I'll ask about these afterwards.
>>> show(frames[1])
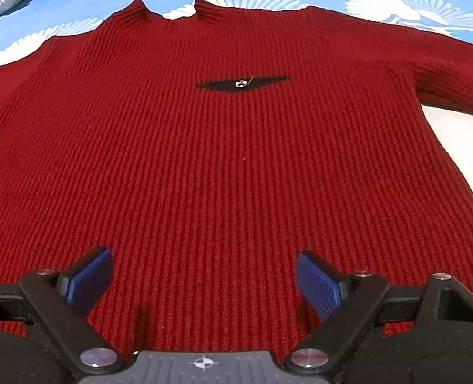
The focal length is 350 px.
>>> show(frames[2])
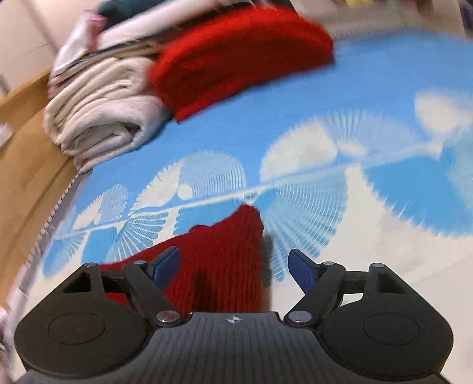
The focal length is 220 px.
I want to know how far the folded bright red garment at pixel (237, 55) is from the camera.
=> 56.5 cm
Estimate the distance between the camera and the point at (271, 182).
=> 34.7 cm
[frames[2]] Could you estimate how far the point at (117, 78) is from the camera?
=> 66.5 cm
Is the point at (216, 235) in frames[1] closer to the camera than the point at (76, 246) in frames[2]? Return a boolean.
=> True
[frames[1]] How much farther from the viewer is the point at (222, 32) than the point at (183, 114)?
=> 9.4 cm
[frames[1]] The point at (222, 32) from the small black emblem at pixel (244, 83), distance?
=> 11.6 cm
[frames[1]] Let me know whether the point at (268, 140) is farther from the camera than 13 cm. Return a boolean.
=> True
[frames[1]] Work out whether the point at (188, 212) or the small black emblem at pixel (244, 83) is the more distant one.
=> The small black emblem at pixel (244, 83)
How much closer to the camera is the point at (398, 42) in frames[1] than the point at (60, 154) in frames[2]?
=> 50.8 cm
